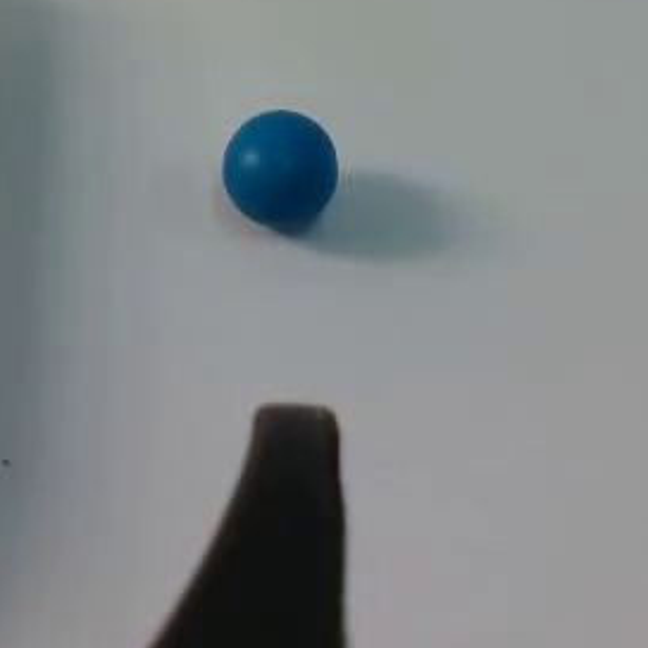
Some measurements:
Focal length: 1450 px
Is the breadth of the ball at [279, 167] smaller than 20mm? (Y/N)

N.

